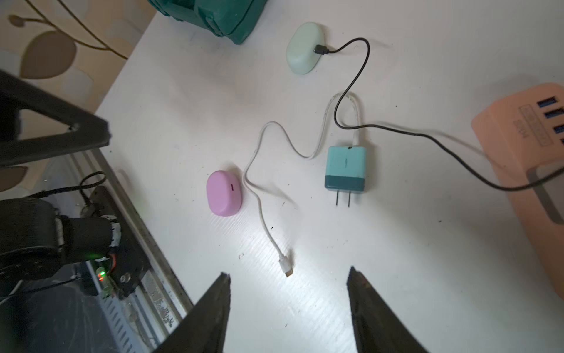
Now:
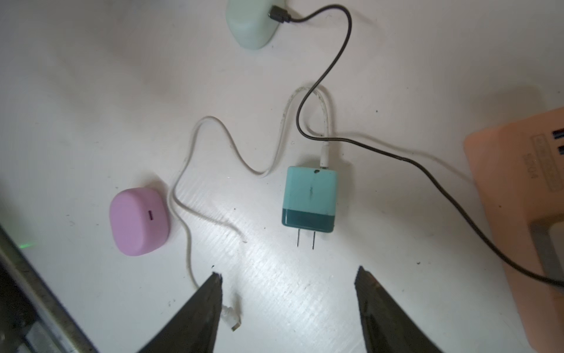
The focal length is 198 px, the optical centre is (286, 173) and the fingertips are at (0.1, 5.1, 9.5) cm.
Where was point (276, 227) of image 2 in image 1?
[320, 196]
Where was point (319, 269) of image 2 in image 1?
[354, 228]
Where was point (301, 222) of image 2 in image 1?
[339, 184]
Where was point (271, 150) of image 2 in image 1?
[316, 140]
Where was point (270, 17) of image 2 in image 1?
[315, 52]
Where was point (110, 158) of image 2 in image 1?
[205, 154]
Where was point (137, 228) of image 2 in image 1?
[224, 195]
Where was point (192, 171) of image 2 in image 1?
[259, 160]
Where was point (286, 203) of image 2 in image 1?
[328, 171]
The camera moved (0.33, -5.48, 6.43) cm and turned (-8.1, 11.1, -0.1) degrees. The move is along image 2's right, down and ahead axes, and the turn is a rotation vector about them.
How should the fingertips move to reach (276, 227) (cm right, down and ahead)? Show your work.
In image 1: (320, 196)
Lens distortion: small
Without the rotation = (320, 196) rotated by (8.1, -11.1, 0.1) degrees = (281, 168)
Disparity in y = 168 - 227 = -59 px
Pixels from centre = 168 - 173 = -5 px
Depth = (focal length * move down - pixels from centre * move ahead) / disparity = (198 * (-5.48) - (-5) * 6.43) / (-59) = (-1085.04 - (-32.15)) / (-59) = -1052.89 / (-59) = 17.8 cm
Right of the camera: about -0.9 cm
Down from the camera: about 4.6 cm
From the fingertips = (right, down, depth) - fingertips = (-0.9, 4.6, 17.8) - (0.1, 5.1, 9.5) = (-1.0, -0.5, 8.3) cm
If I closed now, would that point be between the fingertips? no
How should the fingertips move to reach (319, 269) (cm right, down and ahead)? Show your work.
In image 1: (354, 228)
Lens distortion: small
Without the rotation = (354, 228) rotated by (8.1, -11.1, 0.1) degrees = (312, 197)
Disparity in y = 197 - 269 = -72 px
Pixels from centre = 197 - 173 = 24 px
Depth = (focal length * move down - pixels from centre * move ahead) / disparity = (198 * (-5.48) - 24 * 6.43) / (-72) = (-1085.04 - 154.32) / (-72) = -1239.36 / (-72) = 17.2 cm
Right of the camera: about 2.8 cm
Down from the camera: about 7.9 cm
From the fingertips = (right, down, depth) - fingertips = (2.8, 7.9, 17.2) - (0.1, 5.1, 9.5) = (2.7, 2.8, 7.7) cm
If I closed now, would that point be between the fingertips? no
